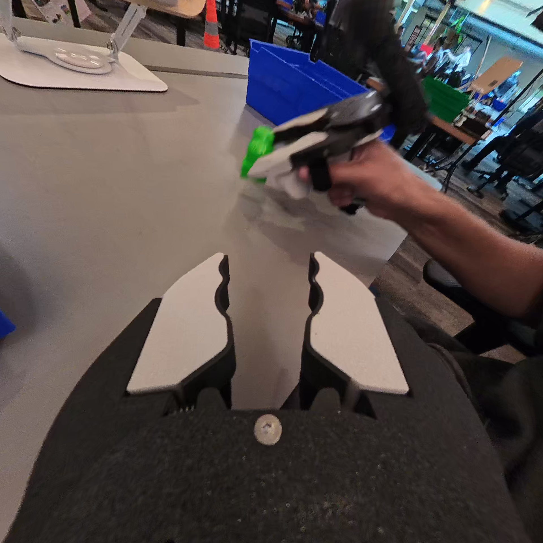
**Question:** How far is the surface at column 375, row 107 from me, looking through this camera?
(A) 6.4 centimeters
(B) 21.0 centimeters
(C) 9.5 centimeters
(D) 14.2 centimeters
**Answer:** B

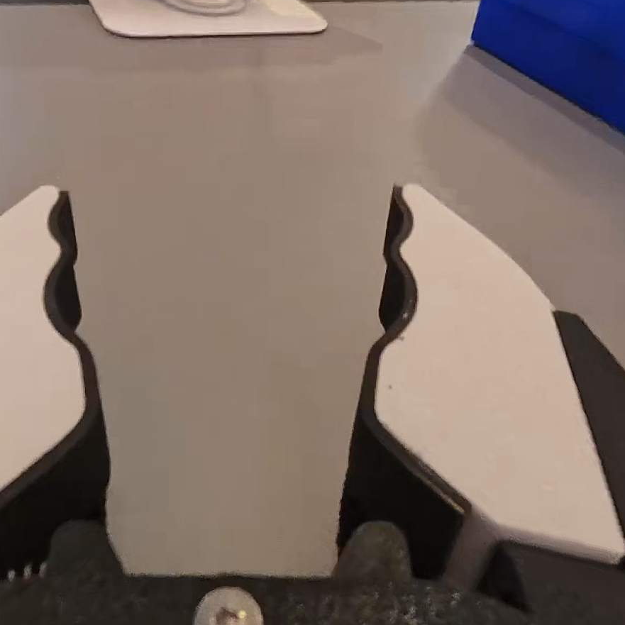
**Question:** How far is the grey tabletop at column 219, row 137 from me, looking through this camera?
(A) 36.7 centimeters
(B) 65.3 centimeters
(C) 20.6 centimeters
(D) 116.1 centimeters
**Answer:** A

